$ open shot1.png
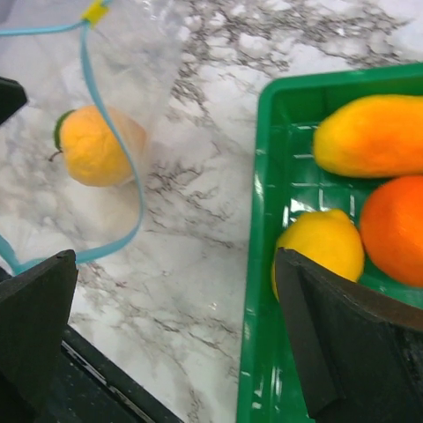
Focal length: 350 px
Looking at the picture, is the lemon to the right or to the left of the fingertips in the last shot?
Right.

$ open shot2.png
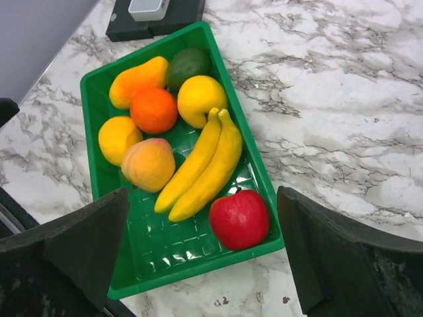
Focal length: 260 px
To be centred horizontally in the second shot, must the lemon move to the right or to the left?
Right.

